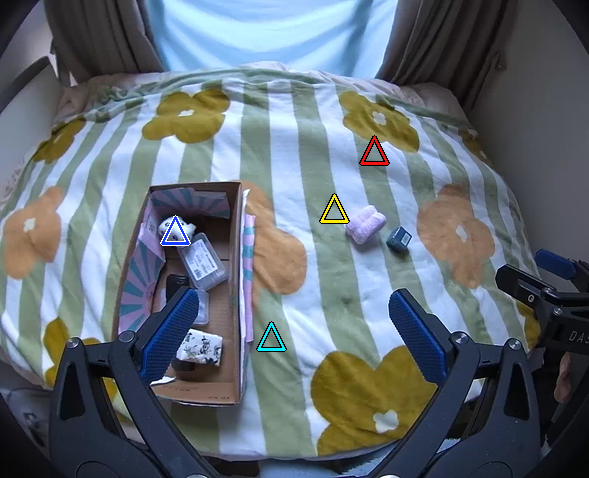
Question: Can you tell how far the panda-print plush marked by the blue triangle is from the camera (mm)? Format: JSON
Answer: {"answer_mm": 361}

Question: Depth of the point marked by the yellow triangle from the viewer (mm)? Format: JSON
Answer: {"answer_mm": 471}

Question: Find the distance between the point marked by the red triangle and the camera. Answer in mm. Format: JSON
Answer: {"answer_mm": 528}

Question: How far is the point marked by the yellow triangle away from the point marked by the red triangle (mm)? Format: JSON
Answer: {"answer_mm": 204}

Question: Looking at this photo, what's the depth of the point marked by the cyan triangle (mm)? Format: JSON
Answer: {"answer_mm": 338}

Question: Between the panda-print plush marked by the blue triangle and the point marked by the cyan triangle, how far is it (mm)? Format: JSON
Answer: {"answer_mm": 242}

